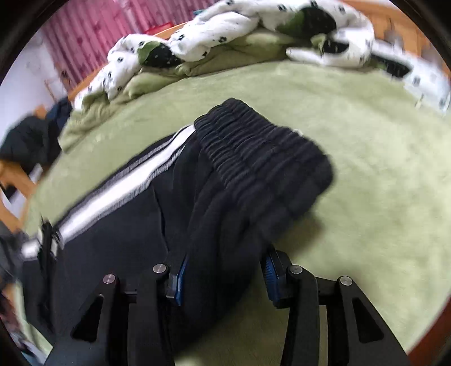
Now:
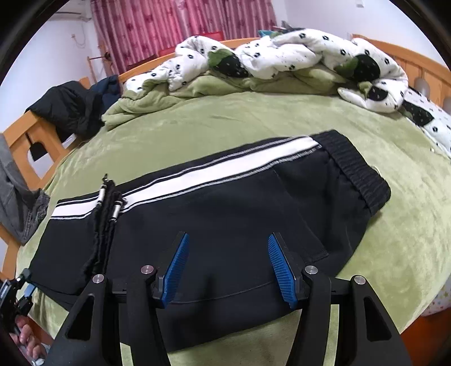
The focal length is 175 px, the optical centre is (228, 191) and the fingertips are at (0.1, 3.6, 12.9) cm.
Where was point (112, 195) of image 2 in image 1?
[49, 236]
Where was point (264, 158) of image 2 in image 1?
[145, 172]
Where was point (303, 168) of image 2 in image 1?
[175, 175]
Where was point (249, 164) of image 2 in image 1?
[130, 185]
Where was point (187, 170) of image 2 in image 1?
[89, 199]
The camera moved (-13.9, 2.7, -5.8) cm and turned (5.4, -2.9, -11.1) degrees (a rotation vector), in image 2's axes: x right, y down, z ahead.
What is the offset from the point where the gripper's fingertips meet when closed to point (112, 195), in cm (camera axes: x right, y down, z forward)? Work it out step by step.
In image 1: (49, 236)
Lens distortion: too large to triangulate
Depth by eye ~ 25.5 cm
Right of the camera ~ -20.1 cm
Down from the camera ~ 0.7 cm
Offset = (right, down, depth) - fingertips = (-20.1, 0.7, 25.5) - (0.1, 3.6, 12.9) = (-20.2, -2.9, 12.6) cm
Between the fingers? no
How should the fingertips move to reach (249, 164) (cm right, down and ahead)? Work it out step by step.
In image 1: (130, 185)
Lens distortion: too large to triangulate
Depth by eye ~ 25.3 cm
Right of the camera ~ 3.2 cm
Down from the camera ~ -4.0 cm
Offset = (right, down, depth) - fingertips = (3.2, -4.0, 25.3) - (0.1, 3.6, 12.9) = (3.1, -7.6, 12.4) cm
Between the fingers? no
